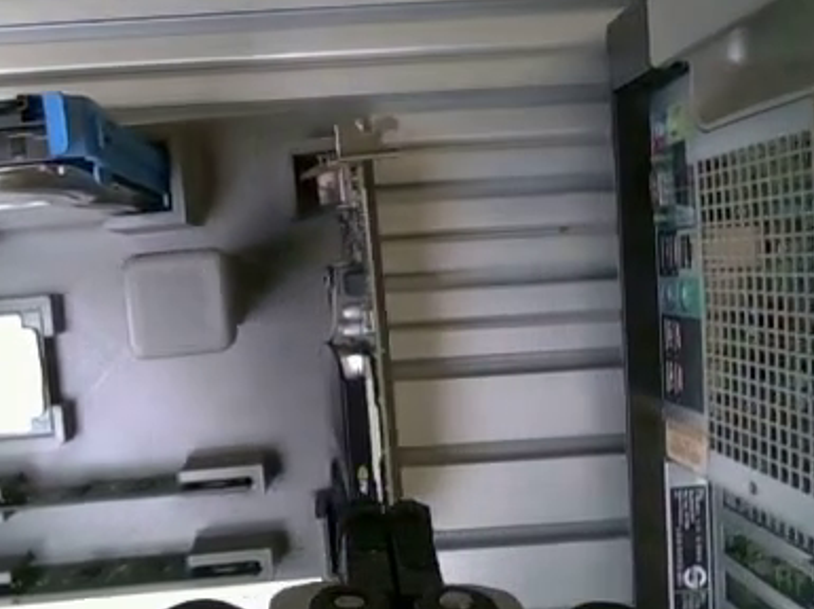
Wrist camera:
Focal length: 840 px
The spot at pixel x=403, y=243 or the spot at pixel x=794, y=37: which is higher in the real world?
The spot at pixel x=794, y=37

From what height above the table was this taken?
371 mm

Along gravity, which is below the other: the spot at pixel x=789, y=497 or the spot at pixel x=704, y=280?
The spot at pixel x=704, y=280

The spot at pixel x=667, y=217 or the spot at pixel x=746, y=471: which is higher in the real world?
The spot at pixel x=746, y=471

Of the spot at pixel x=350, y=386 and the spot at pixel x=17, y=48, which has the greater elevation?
The spot at pixel x=350, y=386

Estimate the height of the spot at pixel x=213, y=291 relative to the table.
147 mm

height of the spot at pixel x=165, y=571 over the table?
17 mm

